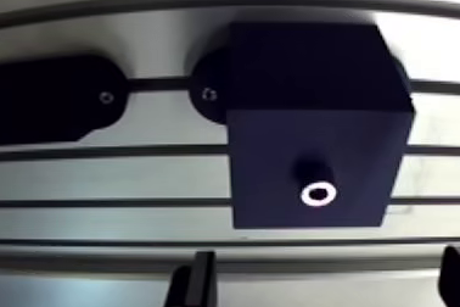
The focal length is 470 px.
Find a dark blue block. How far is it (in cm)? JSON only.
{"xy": [320, 106], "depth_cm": 17.3}
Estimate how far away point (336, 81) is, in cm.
18.4
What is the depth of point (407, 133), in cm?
18.0
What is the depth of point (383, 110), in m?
0.173
